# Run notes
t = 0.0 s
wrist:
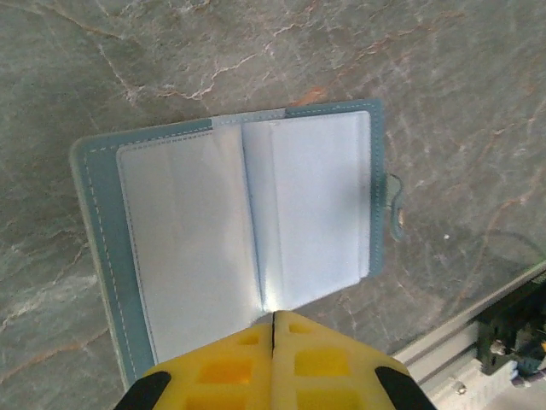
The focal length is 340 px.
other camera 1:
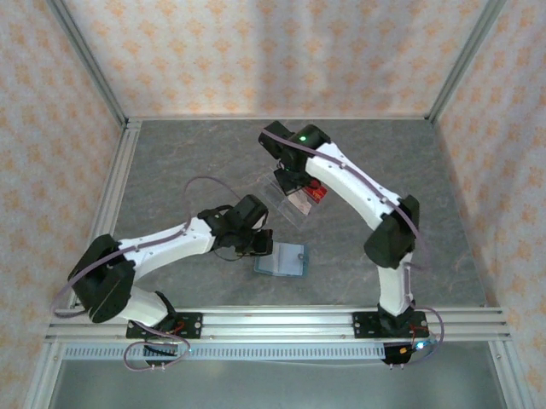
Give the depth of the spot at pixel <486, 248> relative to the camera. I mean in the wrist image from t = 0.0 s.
10.8 in
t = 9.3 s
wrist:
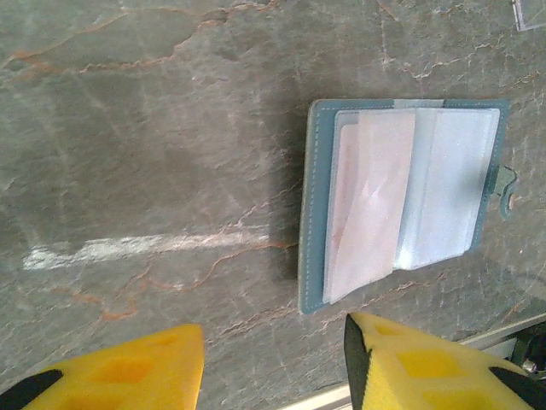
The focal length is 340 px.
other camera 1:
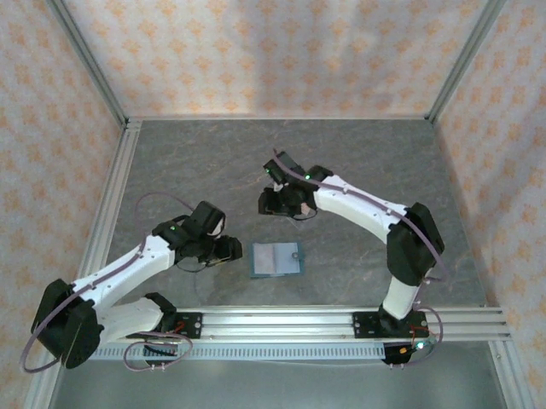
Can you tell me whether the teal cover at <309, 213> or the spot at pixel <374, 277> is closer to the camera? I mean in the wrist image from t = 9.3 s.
the teal cover at <309, 213>
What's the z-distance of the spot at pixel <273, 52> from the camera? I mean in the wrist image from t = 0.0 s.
5.9 in
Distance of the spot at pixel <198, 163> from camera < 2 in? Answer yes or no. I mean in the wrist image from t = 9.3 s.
no
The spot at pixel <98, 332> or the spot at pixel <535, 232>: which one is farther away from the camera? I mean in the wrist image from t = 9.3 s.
the spot at pixel <535, 232>
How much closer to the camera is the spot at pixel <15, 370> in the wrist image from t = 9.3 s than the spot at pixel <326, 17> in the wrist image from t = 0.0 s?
0.9 in
